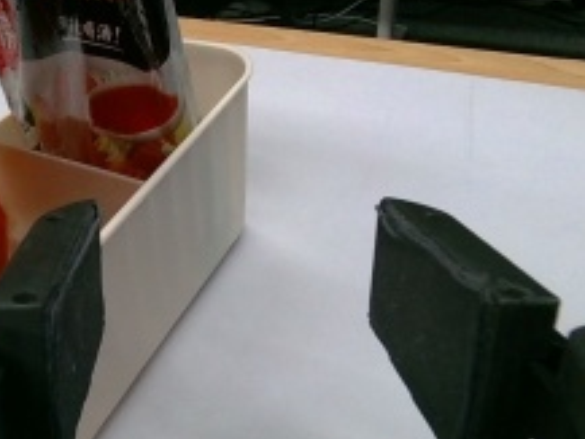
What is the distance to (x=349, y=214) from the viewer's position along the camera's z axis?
1.028ft

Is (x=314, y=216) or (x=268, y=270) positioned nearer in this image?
(x=268, y=270)

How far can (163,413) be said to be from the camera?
226 millimetres

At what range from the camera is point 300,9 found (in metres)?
2.046

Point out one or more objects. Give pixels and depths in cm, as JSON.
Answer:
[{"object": "red pack", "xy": [90, 41], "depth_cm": 21.2}]

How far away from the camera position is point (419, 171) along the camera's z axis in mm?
339

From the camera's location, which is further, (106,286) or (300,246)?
(300,246)

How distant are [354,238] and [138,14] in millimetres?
157

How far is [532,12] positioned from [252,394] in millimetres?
2055

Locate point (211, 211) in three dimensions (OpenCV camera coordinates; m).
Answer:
(-0.034, -0.003, 0.245)

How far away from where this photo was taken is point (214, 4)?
206.1cm

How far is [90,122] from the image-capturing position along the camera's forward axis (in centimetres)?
23.3

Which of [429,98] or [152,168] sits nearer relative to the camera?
[152,168]

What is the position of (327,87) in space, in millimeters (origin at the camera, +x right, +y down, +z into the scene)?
(22, -90, 405)

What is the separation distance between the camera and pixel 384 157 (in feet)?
1.140

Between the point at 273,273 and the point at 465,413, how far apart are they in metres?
0.207

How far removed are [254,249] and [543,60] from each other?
0.972 feet

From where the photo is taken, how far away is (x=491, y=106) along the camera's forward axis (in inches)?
15.15
